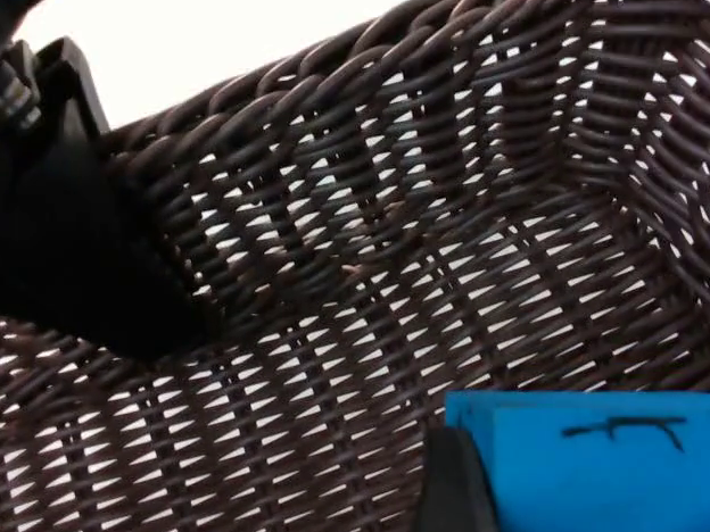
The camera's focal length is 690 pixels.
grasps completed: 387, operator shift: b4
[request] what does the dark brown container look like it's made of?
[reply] it looks like it's made of woven wicker or a wicker-like material.
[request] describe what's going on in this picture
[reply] the camera is looking into a dark brown woven basket with bright light coming through the gaps. a bright blue blocky object with a black squiggle on it is at the bottom right, and a dark, out-of-focus shape sticks in from the left.
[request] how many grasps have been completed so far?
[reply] 387 grasps have been completed.
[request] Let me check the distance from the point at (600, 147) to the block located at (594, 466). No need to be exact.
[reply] 13 centimeters
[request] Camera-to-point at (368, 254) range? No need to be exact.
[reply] 21 centimeters
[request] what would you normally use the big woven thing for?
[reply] it's a basket, normally used for holding or carrying things.
